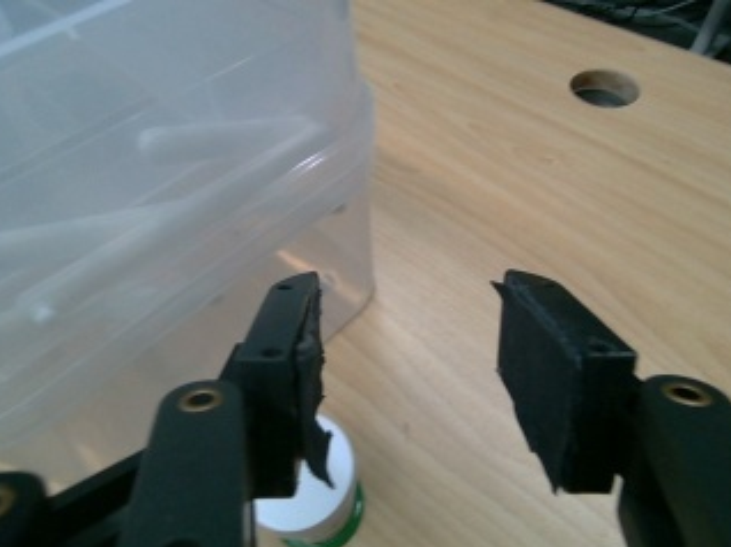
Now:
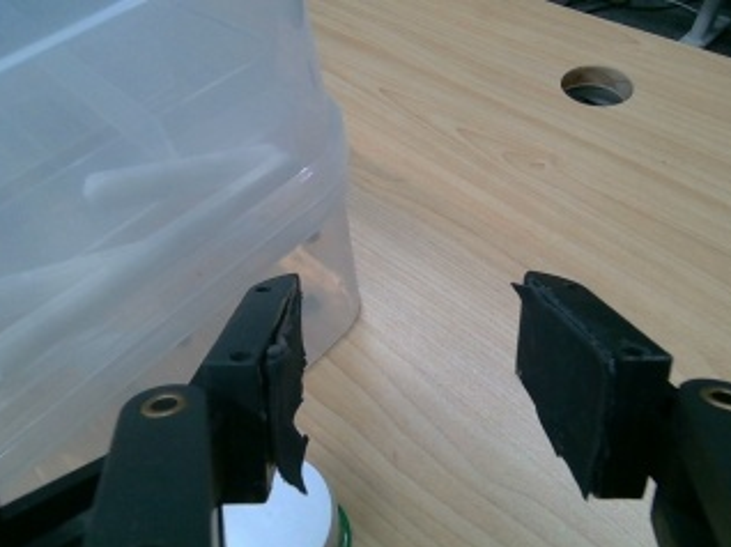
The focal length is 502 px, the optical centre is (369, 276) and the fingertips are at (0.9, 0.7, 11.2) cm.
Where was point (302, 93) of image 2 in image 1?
[338, 69]
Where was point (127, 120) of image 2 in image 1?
[181, 81]
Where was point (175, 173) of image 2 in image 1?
[220, 134]
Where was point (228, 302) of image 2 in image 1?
[261, 264]
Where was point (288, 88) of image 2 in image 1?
[325, 63]
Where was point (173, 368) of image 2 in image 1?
[208, 320]
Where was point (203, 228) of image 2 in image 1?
[241, 190]
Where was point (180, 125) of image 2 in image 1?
[228, 91]
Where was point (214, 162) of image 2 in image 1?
[256, 127]
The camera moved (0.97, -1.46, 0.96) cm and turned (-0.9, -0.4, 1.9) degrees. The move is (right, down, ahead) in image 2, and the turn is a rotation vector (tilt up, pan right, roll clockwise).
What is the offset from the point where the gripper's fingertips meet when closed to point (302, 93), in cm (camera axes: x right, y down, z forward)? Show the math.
Match in image 1: (338, 69)
Lens distortion: small
Without the rotation = (338, 69) rotated by (0.9, 0.4, -1.9) degrees = (334, 61)
Shift in x = 334 - 302 = 32 px
Pixels from centre = 334 - 369 = -35 px
Depth = (focal length × move right - pixels from centre × move ahead) / shift = (502 × 0.97 - (-35) × 0.96) / 32 = (486.94 - (-33.6)) / 32 = 520.54 / 32 = 16.3 cm
Right of the camera = (x - centre x) × depth / focal length = (302 - 369) × 16.3 / 502 = -2.2 cm
Down from the camera = (y - centre y) × depth / focal length = (93 - 276) × 16.3 / 502 = -5.9 cm
From the fingertips = (right, down, depth) - fingertips = (-2.2, -5.9, 16.3) - (0.9, 0.7, 11.2) = (-3.1, -6.6, 5.1) cm
If I closed now, would that point be between the fingertips? no
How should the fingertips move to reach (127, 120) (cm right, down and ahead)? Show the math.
Match in image 1: (181, 81)
Lens distortion: small
Without the rotation = (181, 81) rotated by (0.9, 0.4, -1.9) degrees = (177, 79)
Shift in x = 177 - 127 = 50 px
Pixels from centre = 177 - 369 = -192 px
Depth = (focal length × move right - pixels from centre × move ahead) / shift = (502 × 0.97 - (-192) × 0.96) / 50 = (486.94 - (-184.32)) / 50 = 671.26 / 50 = 13.4 cm
Right of the camera = (x - centre x) × depth / focal length = (127 - 369) × 13.4 / 502 = -6.5 cm
Down from the camera = (y - centre y) × depth / focal length = (120 - 276) × 13.4 / 502 = -4.2 cm
From the fingertips = (right, down, depth) - fingertips = (-6.5, -4.2, 13.4) - (0.9, 0.7, 11.2) = (-7.4, -4.9, 2.2) cm
If I closed now, would that point be between the fingertips? no
